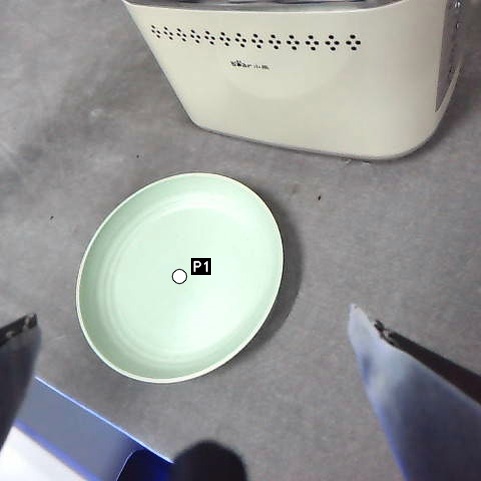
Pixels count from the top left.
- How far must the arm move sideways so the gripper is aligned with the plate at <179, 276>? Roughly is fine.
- 2 centimeters left
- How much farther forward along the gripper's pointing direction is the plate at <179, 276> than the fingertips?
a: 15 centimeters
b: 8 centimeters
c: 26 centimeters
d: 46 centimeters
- c
